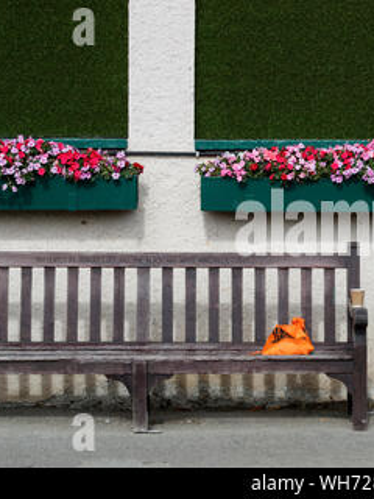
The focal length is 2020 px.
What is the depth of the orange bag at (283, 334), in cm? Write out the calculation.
Edge pixels: (261, 350), (314, 349)
True span ≈ 32.9 cm
Span in the image = √((314 − 261)² + (350 − 349)²) = 53 px
Distance = focal length × true span / span in the image = 2020 × 32.9 / 53 = 1253.9 cm
